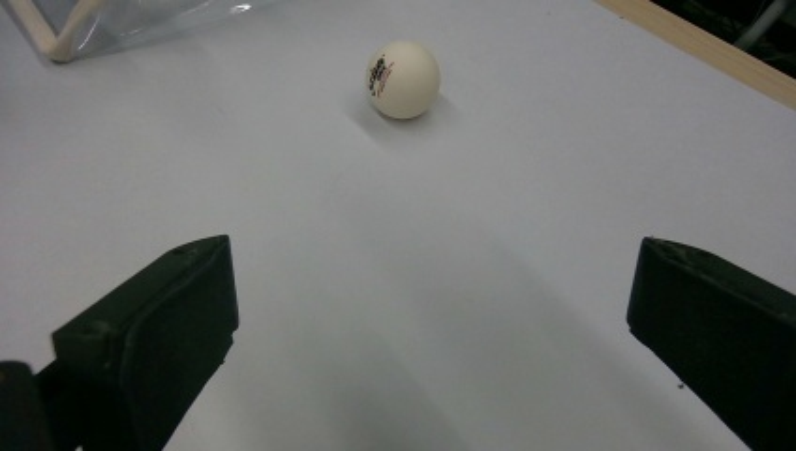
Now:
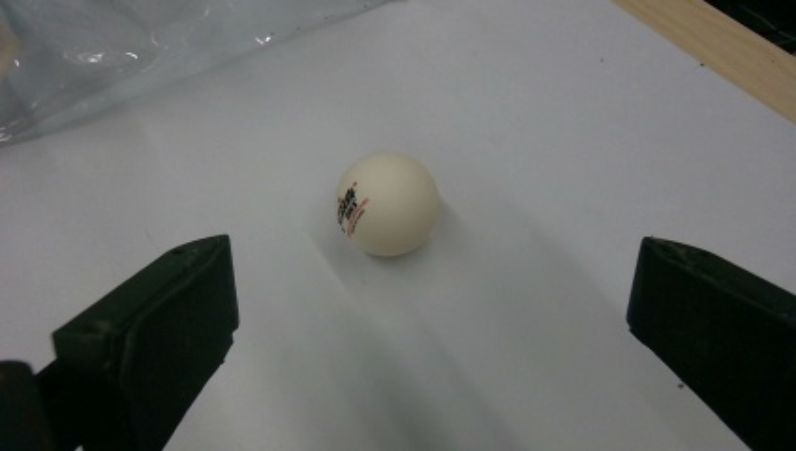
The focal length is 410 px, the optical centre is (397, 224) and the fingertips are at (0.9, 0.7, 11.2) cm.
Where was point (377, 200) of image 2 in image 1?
[400, 65]
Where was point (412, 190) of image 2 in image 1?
[423, 60]
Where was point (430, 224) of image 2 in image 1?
[432, 101]
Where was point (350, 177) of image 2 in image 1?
[380, 52]
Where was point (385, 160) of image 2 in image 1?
[403, 43]
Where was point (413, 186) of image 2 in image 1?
[424, 58]
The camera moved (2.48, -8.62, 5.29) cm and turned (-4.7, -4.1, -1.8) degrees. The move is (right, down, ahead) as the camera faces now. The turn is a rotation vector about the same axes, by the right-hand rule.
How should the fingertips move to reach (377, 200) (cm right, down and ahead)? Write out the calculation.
Match in image 1: (400, 65)
Lens distortion: small
With the camera's turn undone = (400, 65) rotated by (4.7, 4.1, 1.8) degrees = (436, 25)
Shift in y = 25 − 200 = -175 px
Pixels from centre = 25 − 224 = -199 px
Depth = (focal length × move down − pixels from centre × move ahead) / shift = (410 × (-8.62) − (-199) × 5.29) / (-175) = (-3534.2 − (-1052.71)) / (-175) = -2481.49 / (-175) = 14.2 cm
Right of the camera = (x − centre x) × depth / focal length = (377 − 397) × 14.2 / 410 = -0.7 cm
Down from the camera = (y − centre y) × depth / focal length = (200 − 224) × 14.2 / 410 = -0.8 cm
From the fingertips = (right, down, depth) − fingertips = (-0.7, -0.8, 14.2) − (0.9, 0.7, 11.2) = (-1.6, -1.5, 3.0) cm
Between the fingers? no
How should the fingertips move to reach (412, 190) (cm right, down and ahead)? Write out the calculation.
Match in image 1: (423, 60)
Lens distortion: small
With the camera's turn undone = (423, 60) rotated by (4.7, 4.1, 1.8) degrees = (460, 20)
Shift in y = 20 − 190 = -170 px
Pixels from centre = 20 − 224 = -204 px
Depth = (focal length × move down − pixels from centre × move ahead) / shift = (410 × (-8.62) − (-204) × 5.29) / (-170) = (-3534.2 − (-1079.16)) / (-170) = -2455.04 / (-170) = 14.4 cm
Right of the camera = (x − centre x) × depth / focal length = (412 − 397) × 14.4 / 410 = 0.5 cm
Down from the camera = (y − centre y) × depth / focal length = (190 − 224) × 14.4 / 410 = -1.2 cm
From the fingertips = (right, down, depth) − fingertips = (0.5, -1.2, 14.4) − (0.9, 0.7, 11.2) = (-0.4, -1.9, 3.2) cm
Between the fingers? no
